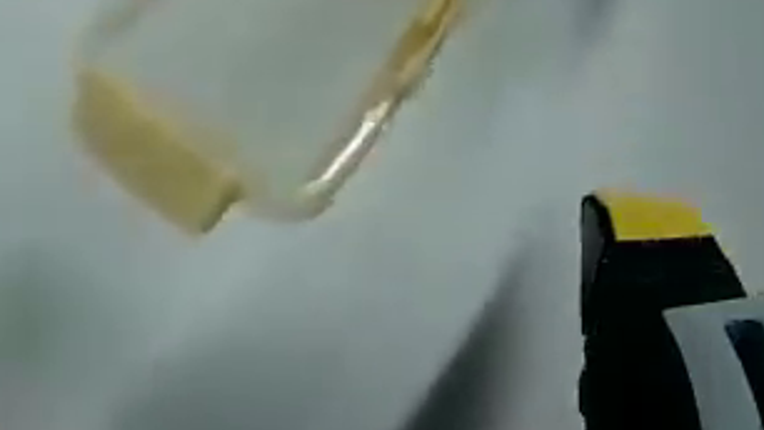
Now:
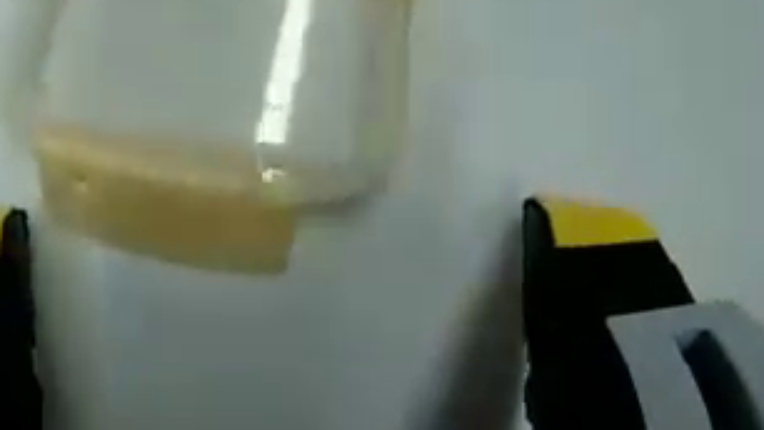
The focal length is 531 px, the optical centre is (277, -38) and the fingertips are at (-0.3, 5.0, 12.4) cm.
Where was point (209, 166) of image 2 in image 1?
[193, 134]
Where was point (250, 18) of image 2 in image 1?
[285, 55]
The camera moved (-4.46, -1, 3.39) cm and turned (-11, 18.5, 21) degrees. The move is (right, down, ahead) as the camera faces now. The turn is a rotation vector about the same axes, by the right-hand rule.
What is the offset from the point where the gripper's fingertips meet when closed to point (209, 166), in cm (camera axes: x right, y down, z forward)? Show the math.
Same point in image 1: (193, 134)
Lens distortion: small
Corrected for the turn = (193, 134) rotated by (11, -18.5, -21) degrees = (69, 89)
Parallax in x = 69 - 209 = -140 px
Pixels from centre = 69 - 277 = -208 px
Depth = (focal length · move right - pixels from centre · move ahead) / parallax = (531 · (-4.46) - (-208) · 3.39) / (-140) = (-2368.26 - (-705.12)) / (-140) = -1663.14 / (-140) = 11.9 cm
Right of the camera ≈ -1.6 cm
Down from the camera ≈ 4.8 cm
Offset = (right, down, depth) - fingertips = (-1.6, 4.8, 11.9) - (-0.3, 5.0, 12.4) = (-1.3, -0.2, -0.5) cm
If I closed now, would that point be between the fingertips? yes
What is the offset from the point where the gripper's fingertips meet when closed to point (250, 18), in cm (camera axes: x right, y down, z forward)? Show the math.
Same point in image 1: (285, 55)
Lens distortion: small
Corrected for the turn = (285, 55) rotated by (11, -18.5, -21) degrees = (128, -22)
Parallax in x = 128 - 250 = -122 px
Pixels from centre = 128 - 277 = -149 px
Depth = (focal length · move right - pixels from centre · move ahead) / parallax = (531 · (-4.46) - (-149) · 3.39) / (-122) = (-2368.26 - (-505.11)) / (-122) = -1863.15 / (-122) = 15.3 cm
Right of the camera = (x - centre x) · depth / focal length = (250 - 277) · 15.3 / 531 = -0.8 cm
Down from the camera = (y - centre y) · depth / focal length = (18 - (-38)) · 15.3 / 531 = 1.6 cm
Offset = (right, down, depth) - fingertips = (-0.8, 1.6, 15.3) - (-0.3, 5.0, 12.4) = (-0.5, -3.4, 2.9) cm
If I closed now, would that point be between the fingertips? no
